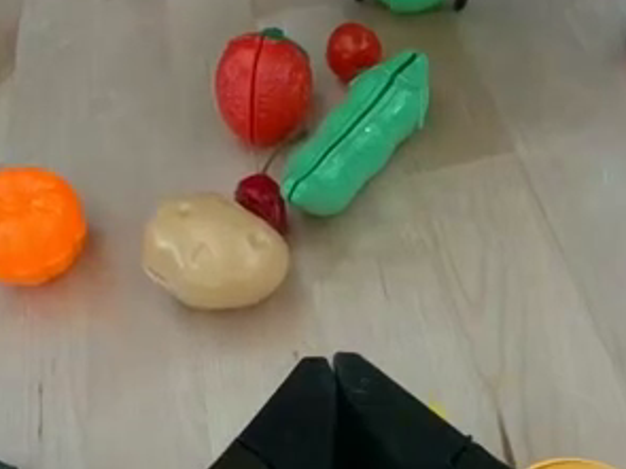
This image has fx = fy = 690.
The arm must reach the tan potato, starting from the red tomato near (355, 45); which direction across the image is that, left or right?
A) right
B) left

B

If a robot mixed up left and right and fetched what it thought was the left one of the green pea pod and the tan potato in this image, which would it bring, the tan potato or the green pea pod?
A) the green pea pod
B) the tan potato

A

